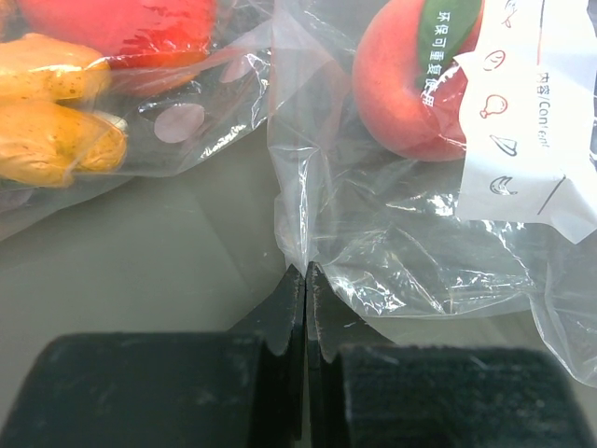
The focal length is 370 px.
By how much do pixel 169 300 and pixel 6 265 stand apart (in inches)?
2.55

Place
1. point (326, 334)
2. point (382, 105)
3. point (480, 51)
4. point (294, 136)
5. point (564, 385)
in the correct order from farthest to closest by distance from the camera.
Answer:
1. point (294, 136)
2. point (382, 105)
3. point (480, 51)
4. point (326, 334)
5. point (564, 385)

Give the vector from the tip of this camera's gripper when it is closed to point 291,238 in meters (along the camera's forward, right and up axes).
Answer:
(0.004, -0.006, 0.013)

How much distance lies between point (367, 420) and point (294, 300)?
0.245ft

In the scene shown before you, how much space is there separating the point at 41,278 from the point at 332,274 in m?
0.116

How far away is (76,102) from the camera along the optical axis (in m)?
0.122

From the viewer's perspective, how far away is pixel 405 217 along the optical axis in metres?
0.163

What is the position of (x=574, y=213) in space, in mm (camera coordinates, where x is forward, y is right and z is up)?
(96, 72, 3)

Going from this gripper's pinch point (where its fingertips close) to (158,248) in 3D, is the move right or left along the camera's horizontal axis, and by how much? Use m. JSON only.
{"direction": "left", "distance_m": 0.062}

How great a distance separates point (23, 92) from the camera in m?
0.113

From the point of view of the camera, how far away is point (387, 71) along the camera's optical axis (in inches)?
5.10

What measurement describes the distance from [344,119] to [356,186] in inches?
1.15

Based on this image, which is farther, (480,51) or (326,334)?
(480,51)

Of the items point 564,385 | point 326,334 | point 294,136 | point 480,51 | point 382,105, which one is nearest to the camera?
point 564,385

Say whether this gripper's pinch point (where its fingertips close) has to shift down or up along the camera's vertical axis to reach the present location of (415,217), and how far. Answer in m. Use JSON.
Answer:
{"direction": "up", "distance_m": 0.023}

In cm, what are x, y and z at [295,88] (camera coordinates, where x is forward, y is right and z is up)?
(15.7, -0.3, 5.9)

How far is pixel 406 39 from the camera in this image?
12.0cm

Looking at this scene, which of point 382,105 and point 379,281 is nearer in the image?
point 382,105

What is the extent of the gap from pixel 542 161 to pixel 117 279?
0.151 metres

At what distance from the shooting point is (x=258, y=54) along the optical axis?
0.507ft

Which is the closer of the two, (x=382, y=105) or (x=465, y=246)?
(x=382, y=105)

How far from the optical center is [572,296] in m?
0.160

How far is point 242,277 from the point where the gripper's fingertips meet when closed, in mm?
27

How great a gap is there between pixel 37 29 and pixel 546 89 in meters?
0.165

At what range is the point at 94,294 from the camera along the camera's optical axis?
14.1cm

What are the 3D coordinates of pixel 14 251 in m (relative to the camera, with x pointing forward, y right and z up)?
(0.143, -0.115, -0.011)

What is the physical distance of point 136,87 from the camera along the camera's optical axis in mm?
139
